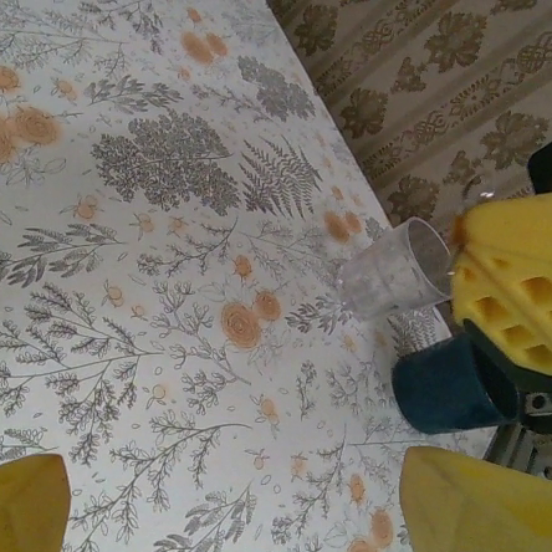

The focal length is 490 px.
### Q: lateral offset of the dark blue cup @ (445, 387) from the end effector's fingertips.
The side-to-side move that centers the gripper on the dark blue cup @ (445, 387) is 0.195 meters right.

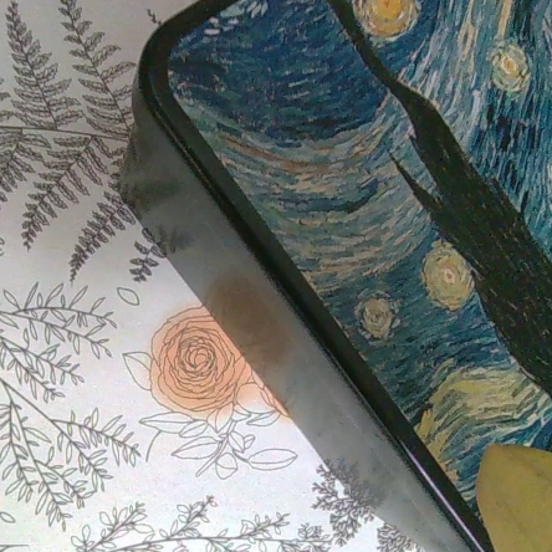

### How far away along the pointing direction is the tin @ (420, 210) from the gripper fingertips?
In the pointing direction, the distance still to close between the jaws and the tin @ (420, 210) is 0.038 meters.

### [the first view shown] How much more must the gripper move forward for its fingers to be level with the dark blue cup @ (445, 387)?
The forward distance from the fingertips along the gripper's pointing direction to the dark blue cup @ (445, 387) is 0.287 meters.

